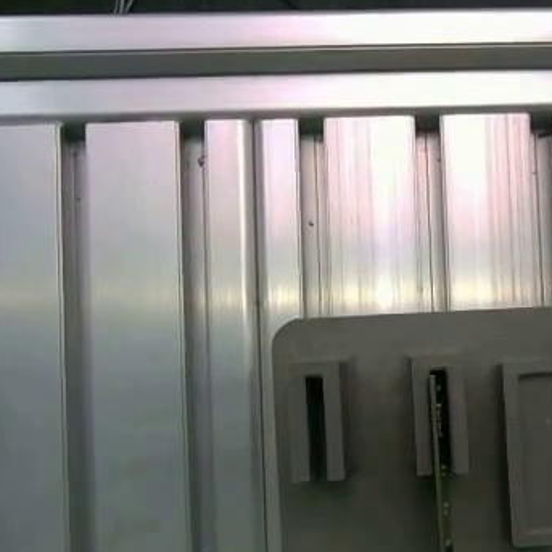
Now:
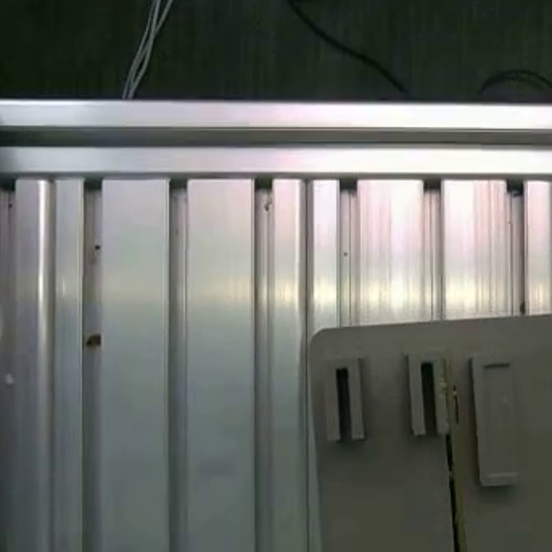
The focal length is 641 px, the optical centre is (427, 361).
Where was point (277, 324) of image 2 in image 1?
[216, 324]
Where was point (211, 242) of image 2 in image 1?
[122, 211]
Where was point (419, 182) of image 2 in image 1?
[409, 120]
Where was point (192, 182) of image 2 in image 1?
[92, 128]
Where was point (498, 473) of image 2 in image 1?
[538, 530]
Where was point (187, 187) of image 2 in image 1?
[86, 136]
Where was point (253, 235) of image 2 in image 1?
[180, 200]
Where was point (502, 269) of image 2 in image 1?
[529, 237]
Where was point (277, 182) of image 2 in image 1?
[211, 125]
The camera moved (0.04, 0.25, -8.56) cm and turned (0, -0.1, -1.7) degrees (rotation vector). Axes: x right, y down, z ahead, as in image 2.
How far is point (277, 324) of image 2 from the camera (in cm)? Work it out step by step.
Match in image 1: (216, 324)
Lens distortion: small
With the camera's turn undone = (216, 324) rotated by (0, 0.1, 1.7) degrees = (218, 318)
Disparity in x = 218 - 277 = -59 px
Pixels from centre = 218 - 427 = -209 px
Depth = (focal length * move right - pixels from centre * move ahead) / disparity = (641 * 0.04 - (-209) * (-8.56)) / (-59) = (25.64 - 1789.04) / (-59) = -1763.4 / (-59) = 29.9 cm
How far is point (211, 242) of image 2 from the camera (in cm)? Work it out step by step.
Match in image 1: (122, 211)
Lens distortion: small
With the camera's turn undone = (122, 211) rotated by (0, 0.1, 1.7) degrees = (128, 202)
Disparity in x = 128 - 211 = -83 px
Pixels from centre = 128 - 427 = -299 px
Depth = (focal length * move right - pixels from centre * move ahead) / disparity = (641 * 0.04 - (-299) * (-8.56)) / (-83) = (25.64 - 2559.44) / (-83) = -2533.8 / (-83) = 30.5 cm
